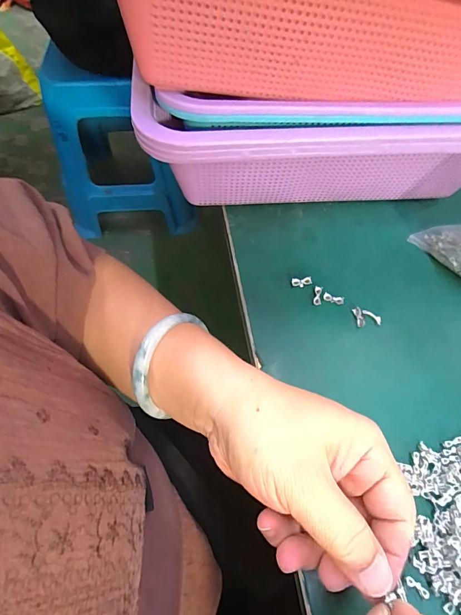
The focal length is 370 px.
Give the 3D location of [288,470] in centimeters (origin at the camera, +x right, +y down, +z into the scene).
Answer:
(2.5, 7.0, 15.6)

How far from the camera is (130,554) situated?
18.7 cm

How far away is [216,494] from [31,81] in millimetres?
1685

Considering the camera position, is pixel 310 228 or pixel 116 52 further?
pixel 116 52

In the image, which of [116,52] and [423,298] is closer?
[423,298]

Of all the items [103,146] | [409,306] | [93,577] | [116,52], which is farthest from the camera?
[103,146]

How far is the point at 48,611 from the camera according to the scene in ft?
0.467

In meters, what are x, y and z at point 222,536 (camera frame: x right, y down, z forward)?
(-0.007, 0.228, 0.364)

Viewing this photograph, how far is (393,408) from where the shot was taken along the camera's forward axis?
24.1 centimetres

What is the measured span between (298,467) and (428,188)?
0.275 metres

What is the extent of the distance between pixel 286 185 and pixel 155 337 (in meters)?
0.165

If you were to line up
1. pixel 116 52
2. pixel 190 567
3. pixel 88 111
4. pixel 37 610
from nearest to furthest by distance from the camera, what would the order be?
pixel 37 610, pixel 190 567, pixel 116 52, pixel 88 111

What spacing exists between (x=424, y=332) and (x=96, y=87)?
0.889m

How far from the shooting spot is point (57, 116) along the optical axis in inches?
34.93

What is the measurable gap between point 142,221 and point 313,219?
3.182 feet

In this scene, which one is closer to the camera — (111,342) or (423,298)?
(111,342)

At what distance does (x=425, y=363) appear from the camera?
0.850 feet

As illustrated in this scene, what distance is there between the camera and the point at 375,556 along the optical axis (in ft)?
0.500

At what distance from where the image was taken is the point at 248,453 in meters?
0.163

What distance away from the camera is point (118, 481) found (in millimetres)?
193

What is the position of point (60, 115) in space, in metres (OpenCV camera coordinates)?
(-0.411, -0.465, 0.885)

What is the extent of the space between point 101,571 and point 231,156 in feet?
0.780

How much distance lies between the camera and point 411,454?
0.225 meters
